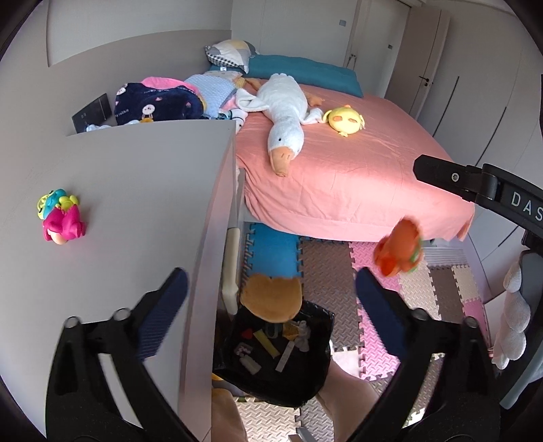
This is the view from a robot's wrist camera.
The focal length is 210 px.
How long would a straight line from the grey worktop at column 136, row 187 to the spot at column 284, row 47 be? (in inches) Somewhere around 113.3 inches.
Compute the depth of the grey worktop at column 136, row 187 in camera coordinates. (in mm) About 226 millimeters from the camera.
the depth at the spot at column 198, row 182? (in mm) Its depth is about 242 millimeters.
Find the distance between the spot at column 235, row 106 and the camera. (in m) I'd estimate 0.877 meters.
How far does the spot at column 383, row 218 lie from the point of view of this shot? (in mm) That's 949 millimeters.
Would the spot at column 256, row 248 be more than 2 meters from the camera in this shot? No
